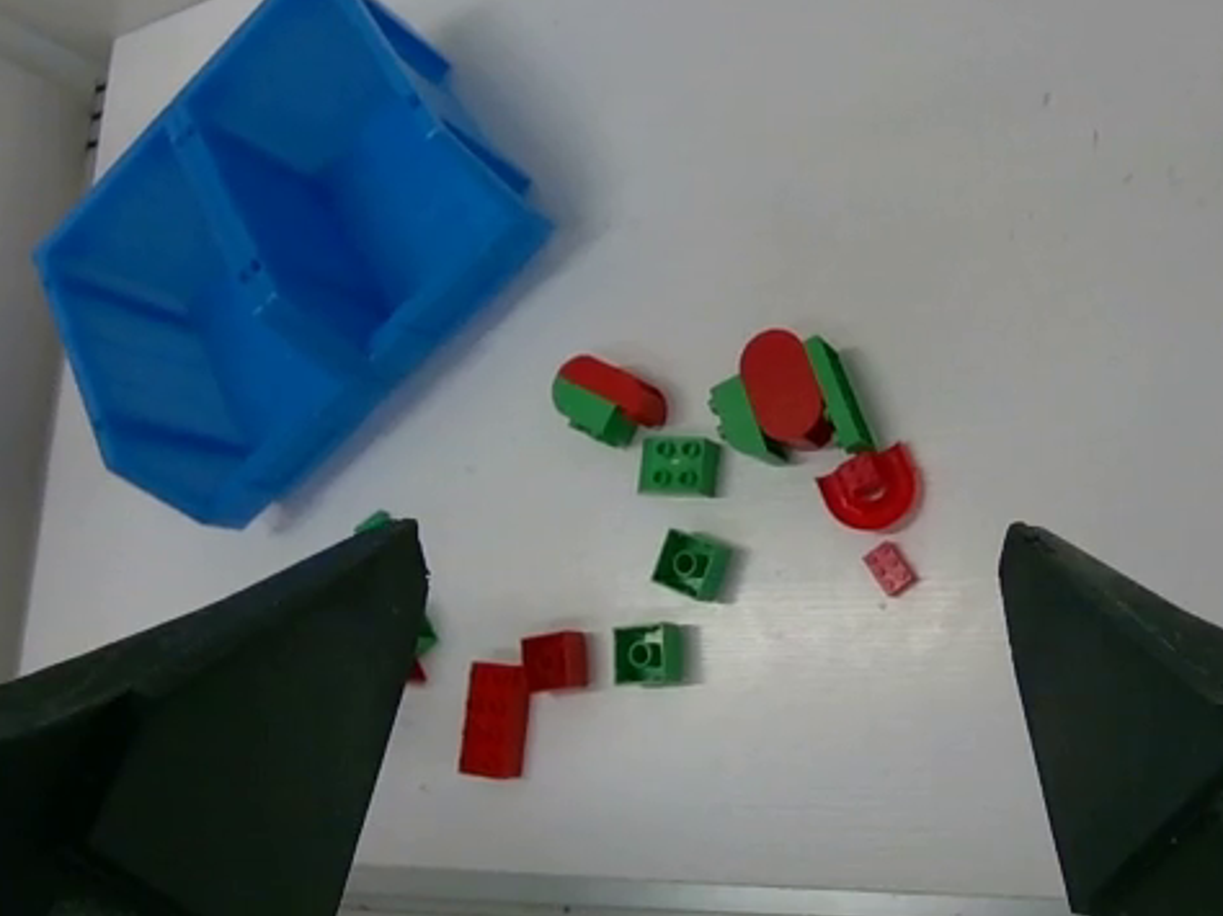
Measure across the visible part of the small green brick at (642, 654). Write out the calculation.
Real size ≈ 3.9 cm
Opposite edges: (616, 656), (686, 652)
Size in the image = sqrt((686 - 616)^2 + (656 - 652)^2) = 70 px
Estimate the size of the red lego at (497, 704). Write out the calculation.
Real size ≈ 6.1 cm
Opposite edges: (490, 775), (502, 664)
Size in the image = sqrt((502 - 490)^2 + (775 - 664)^2) = 112 px
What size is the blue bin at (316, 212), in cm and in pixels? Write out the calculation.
Real size ≈ 34.7 cm
Opposite edges: (100, 449), (451, 70)
Size in the image = sqrt((451 - 100)^2 + (449 - 70)^2) = 517 px
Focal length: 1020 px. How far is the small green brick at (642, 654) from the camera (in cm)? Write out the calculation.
Distance from the camera = focal length * real size / size in the image = 1020 * 3.9 / 70 = 56.8 cm
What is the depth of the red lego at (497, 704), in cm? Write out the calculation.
Distance from the camera = focal length * real size / size in the image = 1020 * 6.1 / 112 = 55.6 cm
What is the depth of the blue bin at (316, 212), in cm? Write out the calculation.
Distance from the camera = focal length * real size / size in the image = 1020 * 34.7 / 517 = 68.5 cm
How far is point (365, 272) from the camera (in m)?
0.713
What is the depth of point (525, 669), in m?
0.572
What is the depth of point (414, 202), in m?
0.717
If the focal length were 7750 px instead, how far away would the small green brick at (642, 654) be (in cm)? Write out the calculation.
Distance from the camera = focal length * real size / size in the image = 7750 * 3.9 / 70 = 431.8 cm
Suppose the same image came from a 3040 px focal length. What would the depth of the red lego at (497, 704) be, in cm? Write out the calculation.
Distance from the camera = focal length * real size / size in the image = 3040 * 6.1 / 112 = 165.6 cm
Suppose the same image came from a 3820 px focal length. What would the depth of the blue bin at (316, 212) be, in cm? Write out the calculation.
Distance from the camera = focal length * real size / size in the image = 3820 * 34.7 / 517 = 256.4 cm
